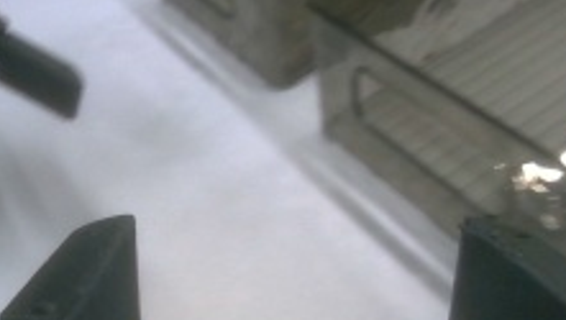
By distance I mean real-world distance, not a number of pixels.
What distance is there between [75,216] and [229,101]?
0.11 m

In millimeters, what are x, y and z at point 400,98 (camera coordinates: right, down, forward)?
(45, -23, 223)

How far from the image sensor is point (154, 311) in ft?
0.77

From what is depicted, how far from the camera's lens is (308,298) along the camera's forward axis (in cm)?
23.4

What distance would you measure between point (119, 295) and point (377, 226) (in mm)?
186

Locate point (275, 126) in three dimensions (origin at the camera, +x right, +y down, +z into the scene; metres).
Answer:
(-0.005, -0.018, 0.309)

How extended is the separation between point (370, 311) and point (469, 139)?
0.260 feet

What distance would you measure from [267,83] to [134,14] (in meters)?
0.13

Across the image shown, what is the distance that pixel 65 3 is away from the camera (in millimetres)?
422

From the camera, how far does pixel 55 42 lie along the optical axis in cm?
39.0

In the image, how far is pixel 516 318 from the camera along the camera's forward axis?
83mm

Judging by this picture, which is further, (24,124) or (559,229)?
(24,124)

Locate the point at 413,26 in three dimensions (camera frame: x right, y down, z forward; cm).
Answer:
(6.7, -6.8, 30.3)

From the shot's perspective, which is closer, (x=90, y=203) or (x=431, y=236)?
(x=431, y=236)

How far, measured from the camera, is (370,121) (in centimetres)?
25.3

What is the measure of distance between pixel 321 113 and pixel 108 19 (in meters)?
0.20

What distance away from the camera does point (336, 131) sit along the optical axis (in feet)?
0.94

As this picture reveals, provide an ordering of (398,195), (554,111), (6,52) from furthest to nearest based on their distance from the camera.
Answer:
(554,111), (398,195), (6,52)

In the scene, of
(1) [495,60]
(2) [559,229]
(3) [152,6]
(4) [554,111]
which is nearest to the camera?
(2) [559,229]

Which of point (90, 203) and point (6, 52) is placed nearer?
point (6, 52)

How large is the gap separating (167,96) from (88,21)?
11.4 cm

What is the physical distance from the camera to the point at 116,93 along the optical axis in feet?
1.12

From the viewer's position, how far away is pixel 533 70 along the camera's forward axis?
314mm
